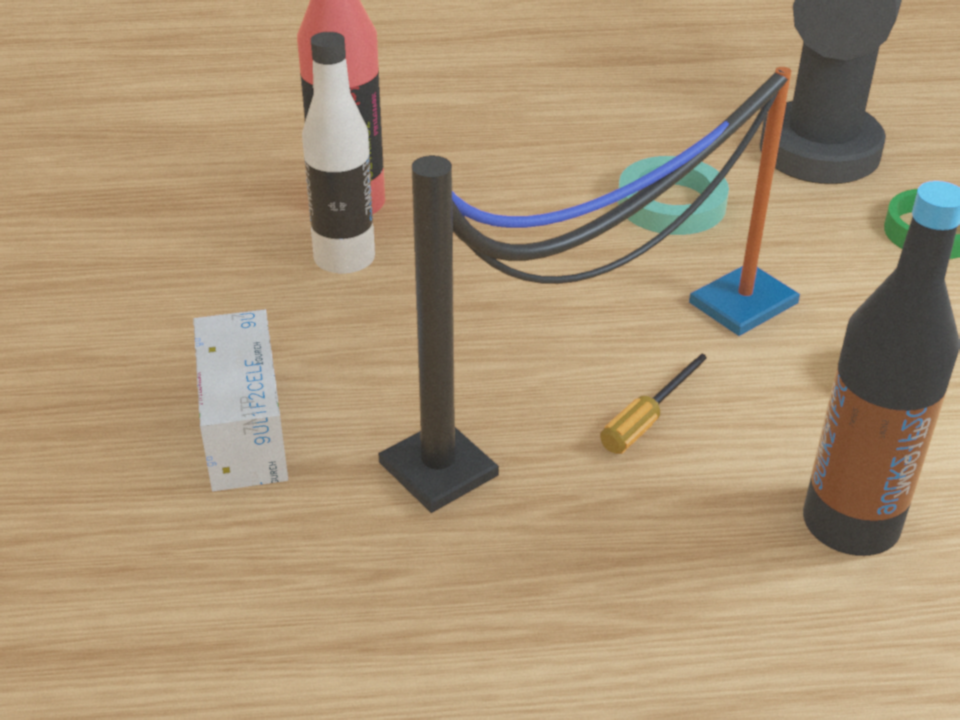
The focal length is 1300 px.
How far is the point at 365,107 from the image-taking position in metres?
1.256

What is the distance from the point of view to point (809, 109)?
1.366m

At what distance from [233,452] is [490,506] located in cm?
20.5

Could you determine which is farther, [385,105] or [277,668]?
[385,105]

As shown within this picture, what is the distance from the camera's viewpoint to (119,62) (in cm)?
158.5

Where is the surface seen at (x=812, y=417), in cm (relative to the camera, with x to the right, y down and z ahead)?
(28.3, 4.9, 110.7)

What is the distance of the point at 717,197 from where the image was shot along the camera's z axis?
132.1cm

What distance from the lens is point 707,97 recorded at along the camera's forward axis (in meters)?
1.526

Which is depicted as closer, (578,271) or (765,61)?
(578,271)

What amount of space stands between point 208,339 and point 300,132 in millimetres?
460

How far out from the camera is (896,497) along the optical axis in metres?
0.950

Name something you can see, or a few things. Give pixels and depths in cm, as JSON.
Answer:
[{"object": "bottle", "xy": [888, 390], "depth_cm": 88.4}]

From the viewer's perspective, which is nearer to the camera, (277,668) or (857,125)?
(277,668)

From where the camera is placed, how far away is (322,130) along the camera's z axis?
1165 mm

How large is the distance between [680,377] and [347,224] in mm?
345

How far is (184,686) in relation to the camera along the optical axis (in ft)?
2.941

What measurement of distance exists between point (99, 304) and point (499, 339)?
37.8 cm

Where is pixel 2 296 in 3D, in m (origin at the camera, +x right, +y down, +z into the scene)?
(-0.451, -0.060, 1.229)
